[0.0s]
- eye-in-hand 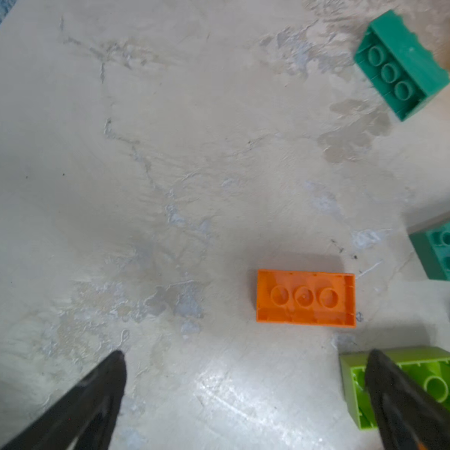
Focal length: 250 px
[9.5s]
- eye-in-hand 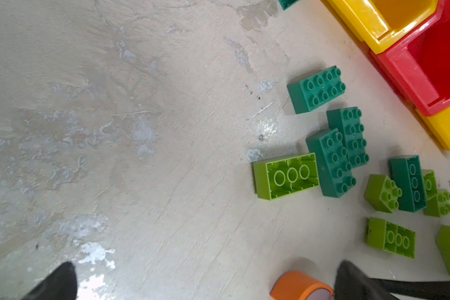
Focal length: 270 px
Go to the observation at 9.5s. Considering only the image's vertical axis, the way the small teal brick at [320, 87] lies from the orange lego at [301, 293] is up.
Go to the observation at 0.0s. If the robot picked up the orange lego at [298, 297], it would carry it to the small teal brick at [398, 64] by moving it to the right in the frame.
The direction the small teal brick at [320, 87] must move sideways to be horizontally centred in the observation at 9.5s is left.
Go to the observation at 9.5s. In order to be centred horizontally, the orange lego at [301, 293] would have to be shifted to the left.
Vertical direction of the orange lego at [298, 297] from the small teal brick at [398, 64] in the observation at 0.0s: down
